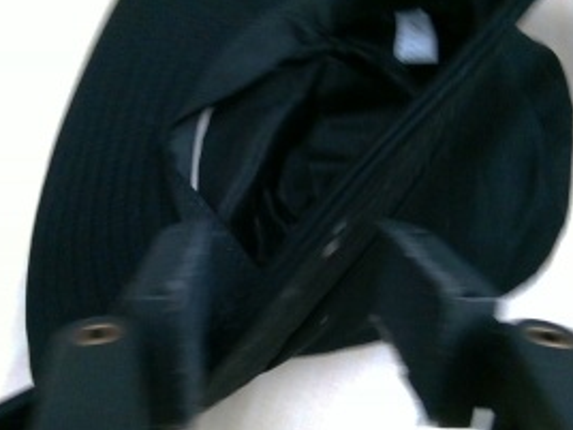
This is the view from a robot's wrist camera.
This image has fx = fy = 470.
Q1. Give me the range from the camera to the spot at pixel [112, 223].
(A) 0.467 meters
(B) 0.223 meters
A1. B

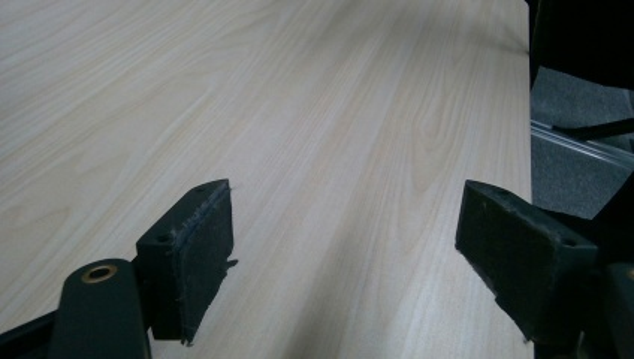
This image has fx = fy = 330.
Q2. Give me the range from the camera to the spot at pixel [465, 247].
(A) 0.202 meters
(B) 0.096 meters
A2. B

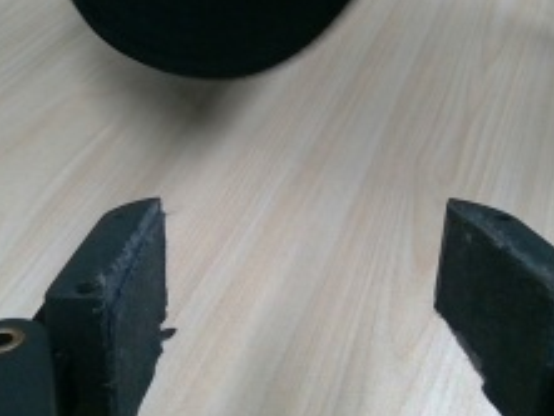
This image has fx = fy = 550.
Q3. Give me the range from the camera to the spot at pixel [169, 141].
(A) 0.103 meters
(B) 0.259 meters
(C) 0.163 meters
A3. B

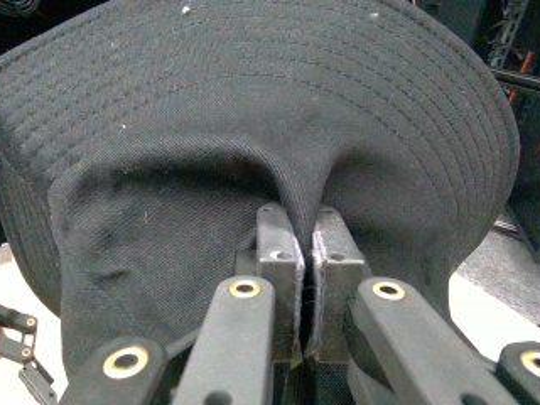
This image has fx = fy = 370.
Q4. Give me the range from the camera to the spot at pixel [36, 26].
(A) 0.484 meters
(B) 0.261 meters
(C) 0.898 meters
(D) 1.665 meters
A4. C

